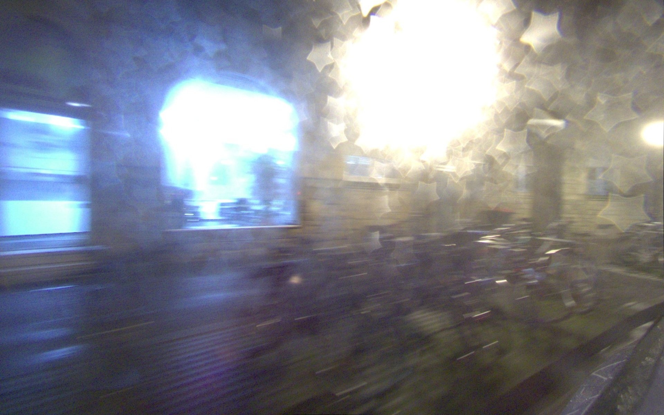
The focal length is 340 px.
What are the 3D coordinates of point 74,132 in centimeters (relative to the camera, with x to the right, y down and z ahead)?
(-405, -109, 550)

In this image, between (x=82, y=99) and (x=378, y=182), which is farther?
(x=378, y=182)

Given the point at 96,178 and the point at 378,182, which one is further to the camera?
the point at 378,182

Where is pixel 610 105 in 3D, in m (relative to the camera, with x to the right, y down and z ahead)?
(10.73, -3.55, 13.01)

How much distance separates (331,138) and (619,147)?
12.4 meters

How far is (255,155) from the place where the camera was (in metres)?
7.27

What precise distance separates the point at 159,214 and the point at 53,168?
164cm

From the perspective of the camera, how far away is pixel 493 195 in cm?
1139

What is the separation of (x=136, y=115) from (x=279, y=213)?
13.2 ft

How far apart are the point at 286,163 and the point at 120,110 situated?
3286 mm

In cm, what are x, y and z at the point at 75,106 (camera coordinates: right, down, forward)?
(-400, -149, 545)

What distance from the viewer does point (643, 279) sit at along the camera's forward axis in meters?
6.35

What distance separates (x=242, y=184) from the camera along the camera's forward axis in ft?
23.3

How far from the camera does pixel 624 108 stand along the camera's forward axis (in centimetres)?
1314

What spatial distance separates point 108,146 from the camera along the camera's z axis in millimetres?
5623

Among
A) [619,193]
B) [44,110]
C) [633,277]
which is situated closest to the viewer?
[44,110]

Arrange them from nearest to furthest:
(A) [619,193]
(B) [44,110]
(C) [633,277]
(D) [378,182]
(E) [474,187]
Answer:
(B) [44,110]
(C) [633,277]
(D) [378,182]
(E) [474,187]
(A) [619,193]

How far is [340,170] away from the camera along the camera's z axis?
8.54 metres

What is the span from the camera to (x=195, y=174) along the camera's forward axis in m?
6.55

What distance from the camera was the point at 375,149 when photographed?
9.30 metres

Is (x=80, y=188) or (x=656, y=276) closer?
(x=80, y=188)

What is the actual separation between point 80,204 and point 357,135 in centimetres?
614

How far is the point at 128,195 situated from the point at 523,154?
1235cm
